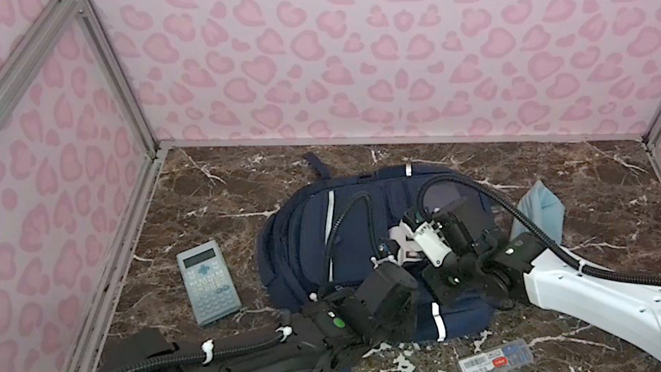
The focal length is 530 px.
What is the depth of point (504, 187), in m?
1.141
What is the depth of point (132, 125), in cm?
118.4
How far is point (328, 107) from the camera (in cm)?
119.9
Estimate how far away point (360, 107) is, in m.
1.201
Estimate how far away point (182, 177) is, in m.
1.178
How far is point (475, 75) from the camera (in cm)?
113.4
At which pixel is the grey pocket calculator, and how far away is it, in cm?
(212, 294), 97.0 cm
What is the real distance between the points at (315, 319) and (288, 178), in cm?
58.4
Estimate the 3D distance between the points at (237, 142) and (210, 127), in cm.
7.1
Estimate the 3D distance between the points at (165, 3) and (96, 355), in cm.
65.4
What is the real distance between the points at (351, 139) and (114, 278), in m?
0.587
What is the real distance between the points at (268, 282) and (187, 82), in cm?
49.0
